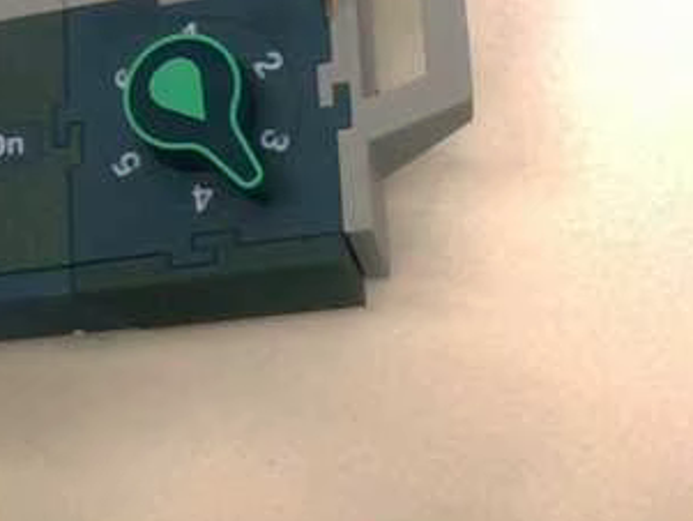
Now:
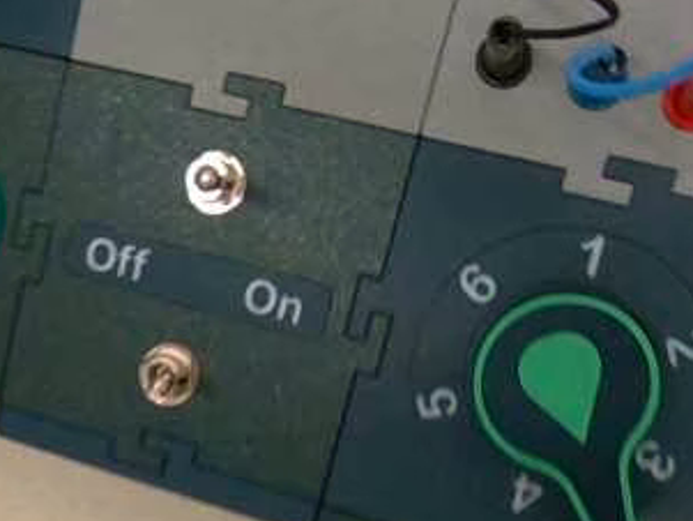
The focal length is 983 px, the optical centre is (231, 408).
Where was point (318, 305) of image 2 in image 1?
[33, 135]
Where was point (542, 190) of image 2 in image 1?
[148, 10]
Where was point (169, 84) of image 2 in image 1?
out of view
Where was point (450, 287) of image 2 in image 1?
[110, 88]
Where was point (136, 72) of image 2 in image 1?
out of view
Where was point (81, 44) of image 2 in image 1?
out of view
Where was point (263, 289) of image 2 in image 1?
out of view
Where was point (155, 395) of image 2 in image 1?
out of view
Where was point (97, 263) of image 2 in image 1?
out of view
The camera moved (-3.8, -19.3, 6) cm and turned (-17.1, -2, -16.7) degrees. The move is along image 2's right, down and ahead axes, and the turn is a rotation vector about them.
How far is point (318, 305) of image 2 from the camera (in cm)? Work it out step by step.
Match in image 1: (33, 135)
Lens distortion: small
Without the rotation = (33, 135) rotated by (17.1, 2, 16.7) degrees = (187, -265)
Shift in y = -265 − 305 = -570 px
Pixels from centre = -265 − 408 = -673 px
Depth = (focal length × move down − pixels from centre × move ahead) ÷ shift = (983 × (-19.3) − (-673) × 6) ÷ (-570) = (-18971.9 − (-4038)) ÷ (-570) = -14933.9 ÷ (-570) = 26.2 cm
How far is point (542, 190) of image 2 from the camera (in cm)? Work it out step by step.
Match in image 1: (148, 10)
Lens distortion: small
Without the rotation = (148, 10) rotated by (17.1, 2, 16.7) degrees = (359, -391)
Shift in y = -391 − 190 = -581 px
Pixels from centre = -391 − 408 = -799 px
Depth = (focal length × move down − pixels from centre × move ahead) ÷ shift = (983 × (-19.3) − (-799) × 6) ÷ (-581) = (-18971.9 − (-4794)) ÷ (-581) = -14177.9 ÷ (-581) = 24.4 cm
